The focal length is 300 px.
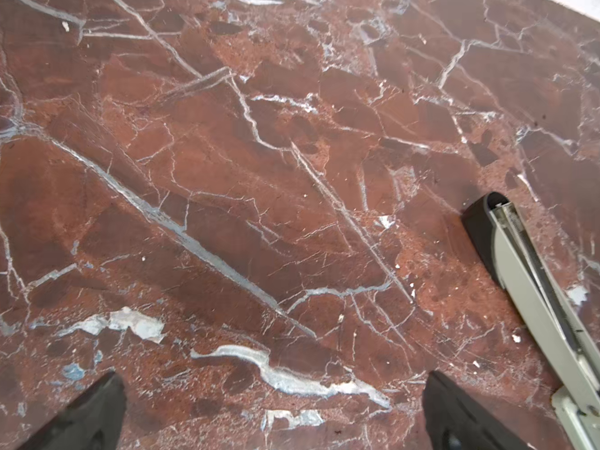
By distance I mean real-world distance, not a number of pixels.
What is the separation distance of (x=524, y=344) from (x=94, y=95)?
359 mm

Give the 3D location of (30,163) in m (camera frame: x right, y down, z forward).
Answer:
(-0.172, -0.037, 0.178)

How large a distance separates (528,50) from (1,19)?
1.674ft

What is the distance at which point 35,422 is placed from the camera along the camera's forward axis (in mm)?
144

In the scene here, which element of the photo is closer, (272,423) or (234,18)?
(272,423)

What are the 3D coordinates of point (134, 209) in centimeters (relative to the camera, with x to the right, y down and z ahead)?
(-10.8, -0.9, 18.9)

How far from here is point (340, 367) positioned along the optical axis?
0.198 meters

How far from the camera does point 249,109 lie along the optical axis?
237 millimetres

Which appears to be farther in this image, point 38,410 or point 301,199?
point 301,199

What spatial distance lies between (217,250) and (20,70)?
7.24 inches

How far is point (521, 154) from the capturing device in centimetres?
30.9

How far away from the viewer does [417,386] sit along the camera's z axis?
0.210m

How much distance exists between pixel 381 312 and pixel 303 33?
0.237 meters

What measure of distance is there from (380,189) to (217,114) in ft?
0.460

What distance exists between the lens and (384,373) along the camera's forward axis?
0.676 ft

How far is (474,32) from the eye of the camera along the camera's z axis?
1.155ft

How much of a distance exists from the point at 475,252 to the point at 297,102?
0.184 meters

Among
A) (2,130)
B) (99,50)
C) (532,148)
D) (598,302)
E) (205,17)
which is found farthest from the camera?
(532,148)

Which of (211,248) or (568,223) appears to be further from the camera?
(568,223)

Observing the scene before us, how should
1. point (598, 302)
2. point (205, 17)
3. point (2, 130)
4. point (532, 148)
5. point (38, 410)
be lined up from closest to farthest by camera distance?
1. point (38, 410)
2. point (2, 130)
3. point (205, 17)
4. point (598, 302)
5. point (532, 148)

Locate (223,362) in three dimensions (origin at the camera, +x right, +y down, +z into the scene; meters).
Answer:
(-0.046, 0.076, 0.179)

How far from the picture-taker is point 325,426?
186 millimetres

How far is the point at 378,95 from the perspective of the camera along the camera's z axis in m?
0.281
